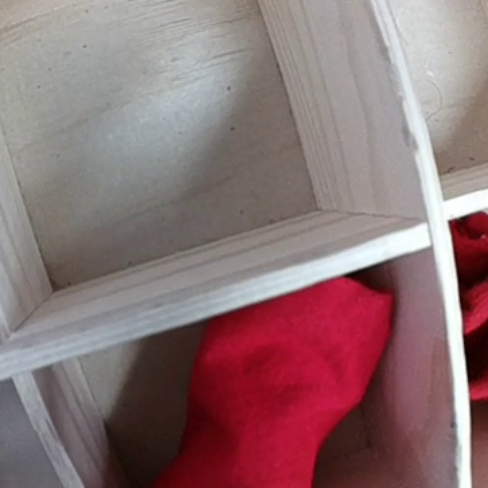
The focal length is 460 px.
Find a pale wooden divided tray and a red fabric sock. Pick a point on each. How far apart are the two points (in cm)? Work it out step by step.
Pale wooden divided tray: at (71, 153), depth ≈ 10.8 cm
Red fabric sock: at (287, 364), depth ≈ 9.2 cm
Offset across the image ≈ 6.9 cm
Depth offset = 10.8 − 9.2 = 1.6 cm
Total distance = √(offset across the image² + depth offset²) = √(6.9² + 1.6²) = 7.1 cm
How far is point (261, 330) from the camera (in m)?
0.093
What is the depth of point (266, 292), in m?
0.067
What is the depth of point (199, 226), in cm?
11.6
